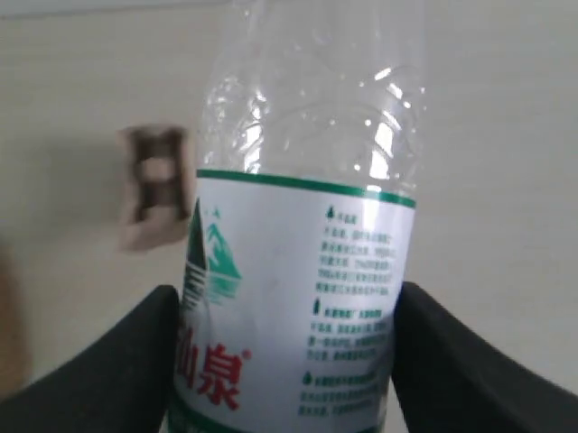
Prompt: Compute the depth of the green-label bottle at (302, 271) in camera coordinates. (Unit: inches) Reply in plain English.
Response: The depth of the green-label bottle at (302, 271) is 3.8 in.

Prompt: How much further from the camera does the surface at (150, 65) appear to be than the surface at (325, 335) in inches? Reply in plain English.
Response: The difference in camera distance, the surface at (150, 65) minus the surface at (325, 335), is 15.0 in.

Prompt: the depth at the surface at (437, 226) in inches? Reply in plain English.
Response: From the viewpoint of this photo, the surface at (437, 226) is 16.7 in away.

Prompt: Which one is deeper in the image, the surface at (19, 380) or the surface at (88, 377)? Reply in plain English.
Response: Between the surface at (88, 377) and the surface at (19, 380), the object deeper in the scene is the surface at (19, 380).

Prompt: Report the depth value at the surface at (519, 408). (Unit: inches) Reply in plain English.
Response: The surface at (519, 408) lies at roughly 2.5 in from the camera.

